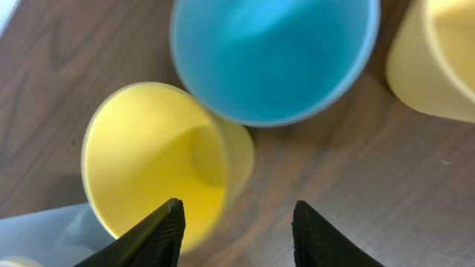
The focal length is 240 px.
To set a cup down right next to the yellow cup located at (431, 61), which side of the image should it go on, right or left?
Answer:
Right
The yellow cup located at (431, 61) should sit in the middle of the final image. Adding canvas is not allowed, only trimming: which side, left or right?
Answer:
Left
